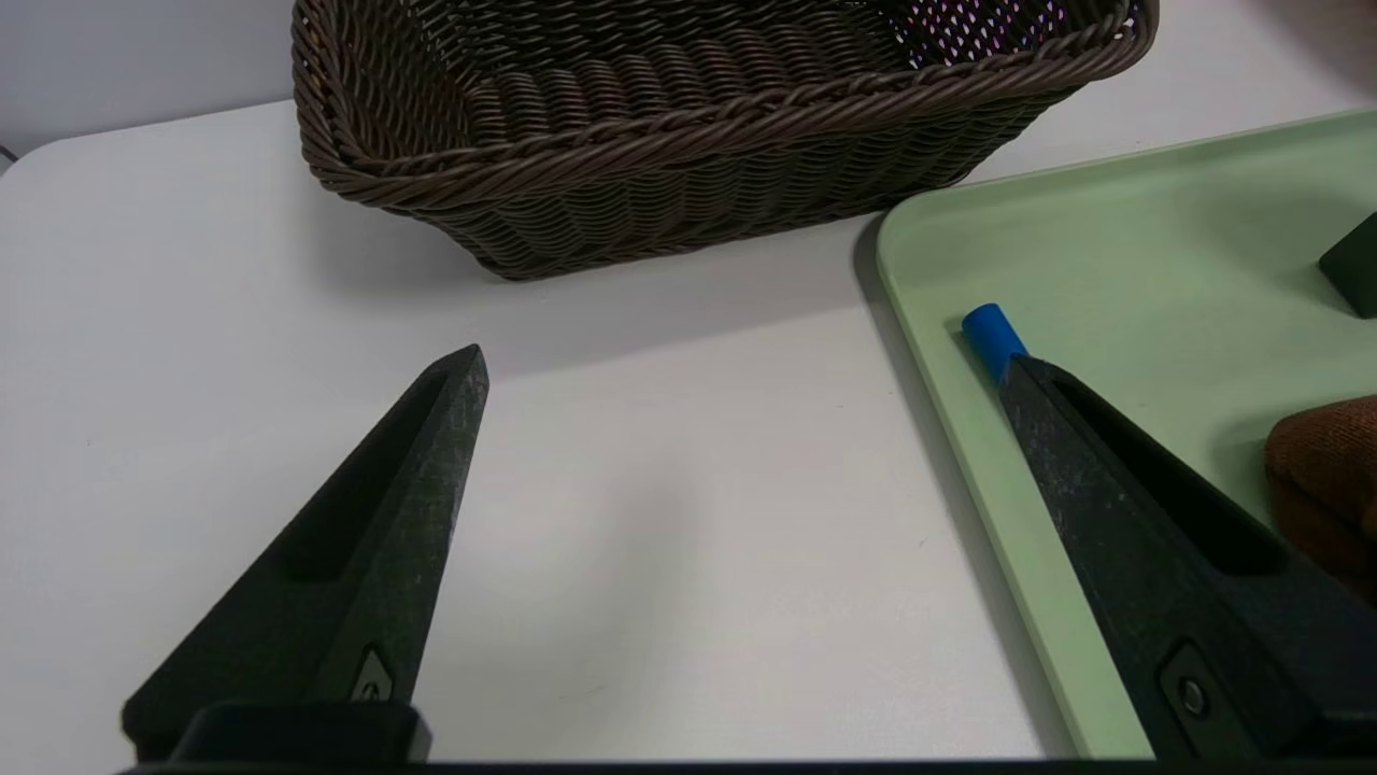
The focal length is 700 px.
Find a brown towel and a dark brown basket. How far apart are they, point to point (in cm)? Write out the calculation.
Brown towel: pixel (1321, 442), depth ≈ 22.9 cm
Dark brown basket: pixel (599, 132), depth ≈ 21.9 cm
Gap in the image plane ≈ 25.9 cm
Depth gap = 22.9 − 21.9 = 1.0 cm
Distance = √(gap in the image plane² + depth gap²) = √(25.9² + 1.0²) = 25.9 cm
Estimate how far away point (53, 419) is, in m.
0.298
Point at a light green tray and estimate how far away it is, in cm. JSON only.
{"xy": [1140, 254], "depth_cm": 30.4}
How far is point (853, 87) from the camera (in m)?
0.224
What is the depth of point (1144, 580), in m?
0.084
